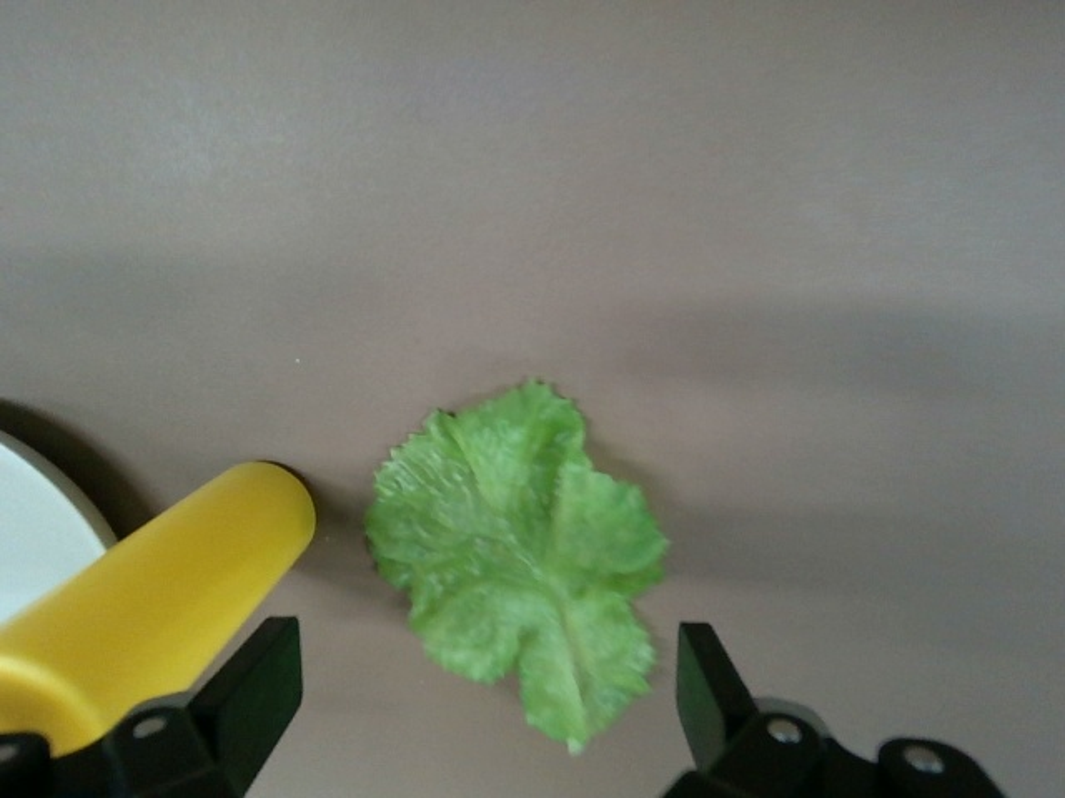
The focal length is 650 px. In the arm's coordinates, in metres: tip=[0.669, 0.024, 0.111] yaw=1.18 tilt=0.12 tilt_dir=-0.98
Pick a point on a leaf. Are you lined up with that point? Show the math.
Leaf: at (520, 549)
Spot straight below the gripper: (524, 495)
Gap right in the image ≈ -0.003 m
Gap up in the image ≈ -0.025 m
Image right, in the arm's axes = (cos(yaw), sin(yaw)) = (cos(1.18), sin(1.18)) = (0.381, 0.925)
Image up, in the arm's axes = (-sin(yaw), cos(yaw)) = (-0.925, 0.381)
Move = gap right × image right + gap up × image up = -0.003 × (0.381, 0.925) + (-0.025) × (-0.925, 0.381) = (0.022, -0.012) m
Target = tip + move = (0.669, 0.024) + (0.022, -0.012) = (0.691, 0.012) m
Length of the move = √(0.022² + (-0.012)²) = 0.025 m
Lined up (within 0.02 m)? 0.025 ≥ 0.02, so no
